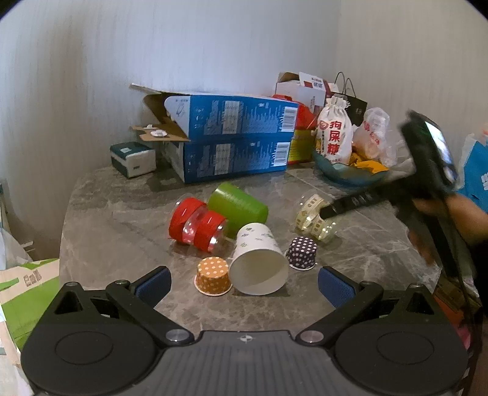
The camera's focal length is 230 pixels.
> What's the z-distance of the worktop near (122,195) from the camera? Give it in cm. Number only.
45
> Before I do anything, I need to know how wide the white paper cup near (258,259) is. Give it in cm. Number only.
6
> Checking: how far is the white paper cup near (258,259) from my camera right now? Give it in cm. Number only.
25
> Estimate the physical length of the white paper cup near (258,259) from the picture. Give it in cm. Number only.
10
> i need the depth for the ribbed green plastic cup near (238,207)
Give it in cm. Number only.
34
